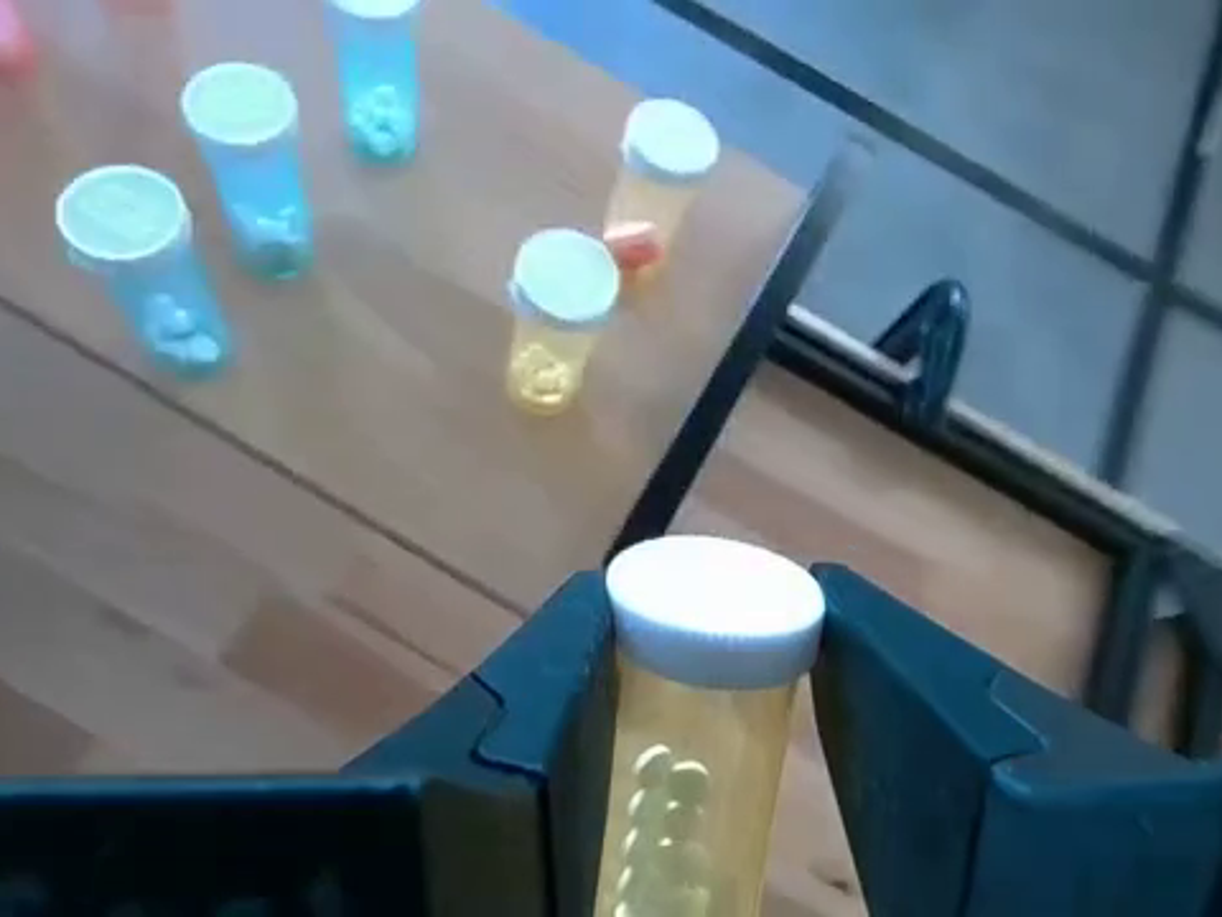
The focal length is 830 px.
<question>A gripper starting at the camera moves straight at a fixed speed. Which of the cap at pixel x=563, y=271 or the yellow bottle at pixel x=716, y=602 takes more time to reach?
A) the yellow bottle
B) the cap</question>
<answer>B</answer>
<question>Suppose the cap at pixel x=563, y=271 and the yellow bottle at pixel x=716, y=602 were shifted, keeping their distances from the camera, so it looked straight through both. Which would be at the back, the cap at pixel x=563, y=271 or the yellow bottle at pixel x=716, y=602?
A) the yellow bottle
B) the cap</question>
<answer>B</answer>
